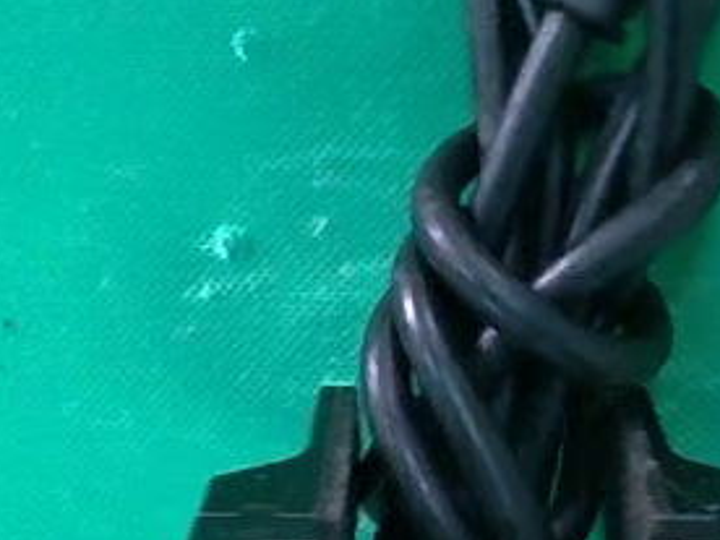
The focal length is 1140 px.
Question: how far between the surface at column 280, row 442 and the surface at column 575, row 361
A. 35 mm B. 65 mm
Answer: B

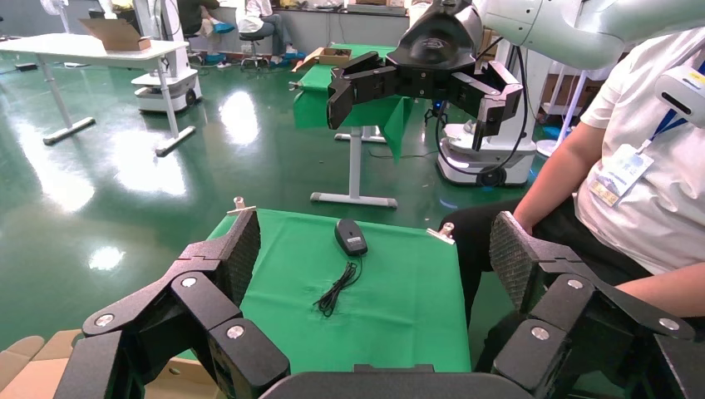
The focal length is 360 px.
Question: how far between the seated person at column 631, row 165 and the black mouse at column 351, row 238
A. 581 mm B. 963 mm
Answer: A

